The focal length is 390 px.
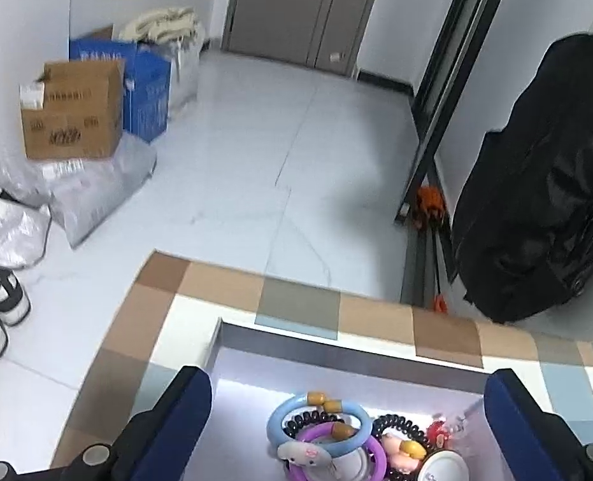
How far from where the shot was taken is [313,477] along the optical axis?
18.7cm

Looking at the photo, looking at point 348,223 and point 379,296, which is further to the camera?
point 348,223

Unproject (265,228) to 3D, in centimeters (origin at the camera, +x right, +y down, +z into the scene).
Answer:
(-8.1, -3.3, 104.4)

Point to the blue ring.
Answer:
(283, 421)

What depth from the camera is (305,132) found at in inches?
60.87

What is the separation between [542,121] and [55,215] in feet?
3.331

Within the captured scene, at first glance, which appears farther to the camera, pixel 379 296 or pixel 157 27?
pixel 157 27

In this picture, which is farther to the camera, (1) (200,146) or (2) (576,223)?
(1) (200,146)

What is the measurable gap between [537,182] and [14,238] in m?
1.019

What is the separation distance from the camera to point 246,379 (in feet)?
0.772

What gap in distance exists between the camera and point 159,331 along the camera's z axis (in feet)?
0.847

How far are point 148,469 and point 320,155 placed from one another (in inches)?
55.00

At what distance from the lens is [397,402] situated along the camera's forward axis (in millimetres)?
230

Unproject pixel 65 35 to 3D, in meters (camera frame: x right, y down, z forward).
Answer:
(-0.710, -0.624, 0.916)

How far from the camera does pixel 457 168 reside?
115.2cm

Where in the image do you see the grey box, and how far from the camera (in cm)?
(283, 348), 21.2 cm

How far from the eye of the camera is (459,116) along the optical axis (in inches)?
47.40

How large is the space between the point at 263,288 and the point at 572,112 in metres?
0.413

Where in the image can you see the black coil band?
(401, 424)

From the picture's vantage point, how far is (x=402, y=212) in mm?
1102
